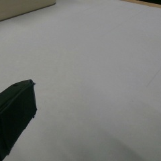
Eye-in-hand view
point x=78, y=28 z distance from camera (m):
0.296
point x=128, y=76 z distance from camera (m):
0.187
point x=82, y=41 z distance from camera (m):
0.259
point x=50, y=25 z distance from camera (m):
0.315
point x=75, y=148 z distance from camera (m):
0.126
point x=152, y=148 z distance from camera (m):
0.120
